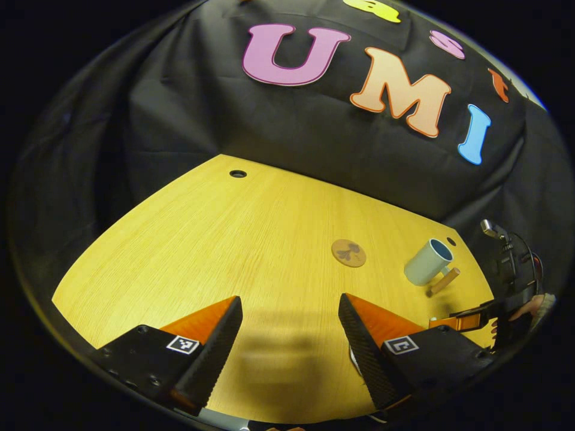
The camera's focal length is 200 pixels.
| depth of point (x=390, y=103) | 43.8cm |
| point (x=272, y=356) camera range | 16.9cm |
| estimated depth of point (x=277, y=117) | 52.9cm |
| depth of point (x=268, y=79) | 43.9cm |
